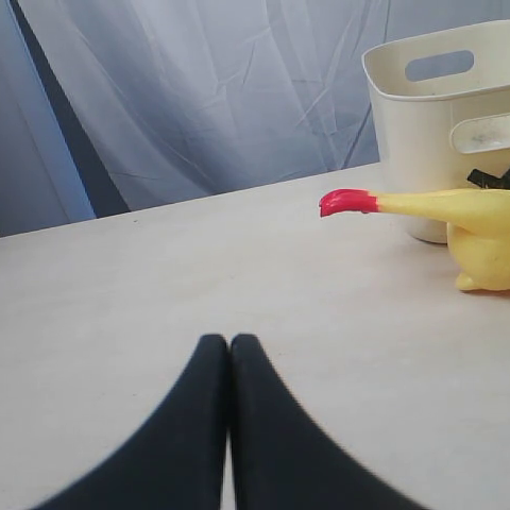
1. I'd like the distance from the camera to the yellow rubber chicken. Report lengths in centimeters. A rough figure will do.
38 centimetres
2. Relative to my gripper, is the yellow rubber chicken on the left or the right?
Right
